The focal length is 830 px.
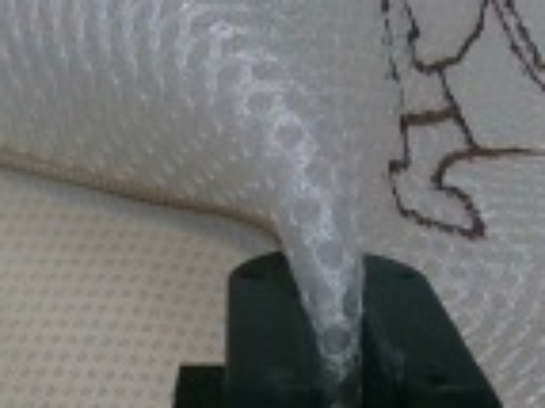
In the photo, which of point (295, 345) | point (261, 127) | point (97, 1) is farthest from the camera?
point (97, 1)

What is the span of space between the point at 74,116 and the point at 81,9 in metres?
0.02

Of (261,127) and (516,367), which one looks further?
(516,367)

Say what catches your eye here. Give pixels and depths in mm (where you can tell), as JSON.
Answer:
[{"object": "mesh ridge", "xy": [325, 329]}, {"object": "small stitched motif", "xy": [478, 101], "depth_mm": 232}]

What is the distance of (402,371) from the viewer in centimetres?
8.2

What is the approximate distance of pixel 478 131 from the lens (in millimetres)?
228

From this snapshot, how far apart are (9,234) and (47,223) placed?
0.035 ft

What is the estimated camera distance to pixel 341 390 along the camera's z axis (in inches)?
3.70

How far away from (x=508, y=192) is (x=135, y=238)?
0.10 m

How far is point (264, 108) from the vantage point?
0.12 metres

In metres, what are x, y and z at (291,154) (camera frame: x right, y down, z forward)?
(0.003, -0.007, 0.115)

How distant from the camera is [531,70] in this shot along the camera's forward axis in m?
0.24

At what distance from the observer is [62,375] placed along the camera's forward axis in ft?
0.61

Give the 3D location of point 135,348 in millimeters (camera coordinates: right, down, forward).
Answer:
(-30, 32, 180)

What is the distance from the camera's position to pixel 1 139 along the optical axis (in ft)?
0.63

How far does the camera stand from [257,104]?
0.12 metres
